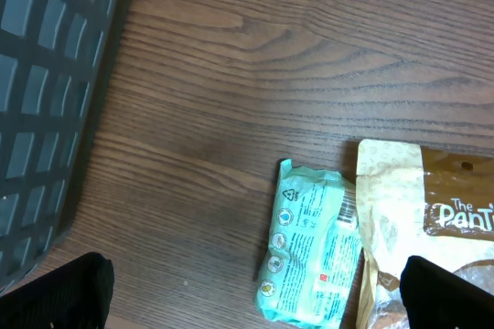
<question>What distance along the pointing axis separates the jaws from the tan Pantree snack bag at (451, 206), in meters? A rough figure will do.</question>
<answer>Around 0.09 m</answer>
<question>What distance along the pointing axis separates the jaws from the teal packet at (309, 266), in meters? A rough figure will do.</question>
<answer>Around 0.10 m</answer>
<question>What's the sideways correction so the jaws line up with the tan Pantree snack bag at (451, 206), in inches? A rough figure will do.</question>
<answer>5 in to the right</answer>
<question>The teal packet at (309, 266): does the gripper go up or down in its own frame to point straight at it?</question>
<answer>Down</answer>
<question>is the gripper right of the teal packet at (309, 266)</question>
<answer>No</answer>
